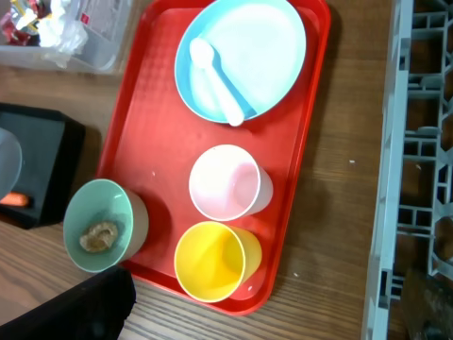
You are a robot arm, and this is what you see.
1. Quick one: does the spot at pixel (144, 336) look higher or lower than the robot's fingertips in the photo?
Lower.
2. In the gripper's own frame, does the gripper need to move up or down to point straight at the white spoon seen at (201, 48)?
up
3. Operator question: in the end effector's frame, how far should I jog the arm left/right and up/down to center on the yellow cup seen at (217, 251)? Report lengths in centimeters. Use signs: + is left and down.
(+5.7, +16.9)
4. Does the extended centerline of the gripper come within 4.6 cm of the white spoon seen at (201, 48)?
Nope.
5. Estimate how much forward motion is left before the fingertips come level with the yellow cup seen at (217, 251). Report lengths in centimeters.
21.9
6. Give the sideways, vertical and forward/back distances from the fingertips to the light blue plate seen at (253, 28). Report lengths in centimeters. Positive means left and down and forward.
(+1.7, -7.3, +38.5)
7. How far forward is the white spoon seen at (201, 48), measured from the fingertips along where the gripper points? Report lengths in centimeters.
38.3
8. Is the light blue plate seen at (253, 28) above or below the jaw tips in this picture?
Above.
